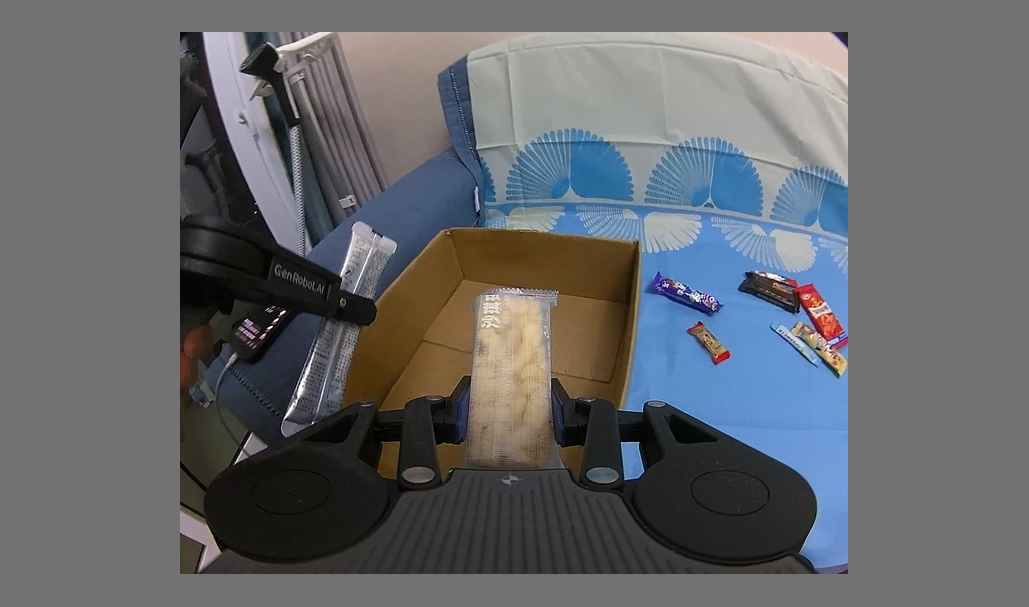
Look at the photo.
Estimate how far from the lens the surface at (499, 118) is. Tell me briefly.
Roughly 56.9 cm from the viewpoint.
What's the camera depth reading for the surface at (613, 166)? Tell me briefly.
Around 55.6 cm.
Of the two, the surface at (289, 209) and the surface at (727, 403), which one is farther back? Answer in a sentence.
The surface at (289, 209) is farther.
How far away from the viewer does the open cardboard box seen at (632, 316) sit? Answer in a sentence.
The open cardboard box seen at (632, 316) sits about 27.7 cm away.
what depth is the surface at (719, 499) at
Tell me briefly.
About 4.2 cm from the camera.
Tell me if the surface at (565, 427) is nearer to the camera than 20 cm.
yes
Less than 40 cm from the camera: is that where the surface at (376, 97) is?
no
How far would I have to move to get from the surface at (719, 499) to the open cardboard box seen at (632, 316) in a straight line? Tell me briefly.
About 24.8 cm apart.
